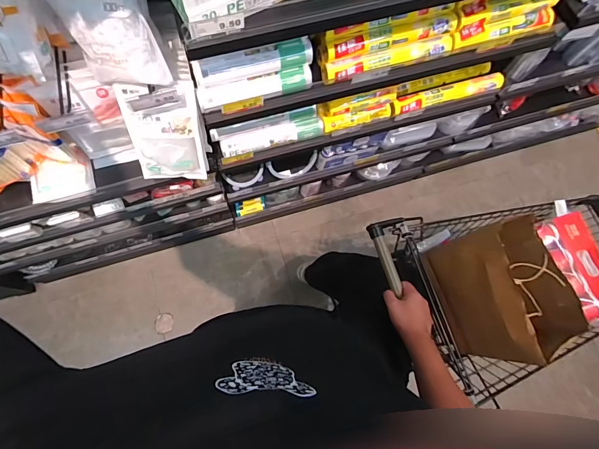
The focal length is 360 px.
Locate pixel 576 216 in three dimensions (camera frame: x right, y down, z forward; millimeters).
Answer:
(753, -23, 1075)

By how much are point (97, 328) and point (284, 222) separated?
3.207 ft

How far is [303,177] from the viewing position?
1355mm

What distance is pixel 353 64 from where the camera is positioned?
83.6 centimetres

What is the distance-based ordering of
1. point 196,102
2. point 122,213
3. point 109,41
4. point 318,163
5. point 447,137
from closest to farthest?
point 109,41
point 196,102
point 122,213
point 318,163
point 447,137

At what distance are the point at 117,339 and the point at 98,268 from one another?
325mm

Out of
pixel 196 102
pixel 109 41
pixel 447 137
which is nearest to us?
pixel 109 41

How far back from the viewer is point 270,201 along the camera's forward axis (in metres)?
1.59

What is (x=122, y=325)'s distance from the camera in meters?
1.54

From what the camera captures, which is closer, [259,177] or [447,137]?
[259,177]

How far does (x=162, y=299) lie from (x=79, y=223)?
0.63 meters

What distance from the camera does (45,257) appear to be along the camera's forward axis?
1290 millimetres

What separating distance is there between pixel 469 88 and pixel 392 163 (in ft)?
1.62

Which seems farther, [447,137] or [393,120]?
[447,137]

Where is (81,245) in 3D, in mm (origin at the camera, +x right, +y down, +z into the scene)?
(-821, 78, 1302)

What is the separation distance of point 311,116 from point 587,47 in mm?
899

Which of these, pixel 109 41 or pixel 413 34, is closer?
pixel 109 41

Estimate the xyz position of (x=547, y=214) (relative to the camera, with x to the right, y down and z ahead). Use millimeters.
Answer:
(715, -29, 1132)

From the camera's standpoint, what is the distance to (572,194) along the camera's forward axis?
2.19 meters

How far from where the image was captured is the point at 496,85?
116.9cm

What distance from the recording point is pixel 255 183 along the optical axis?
1.33 metres

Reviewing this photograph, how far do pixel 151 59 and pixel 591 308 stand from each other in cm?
128.1

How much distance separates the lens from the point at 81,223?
1108 millimetres
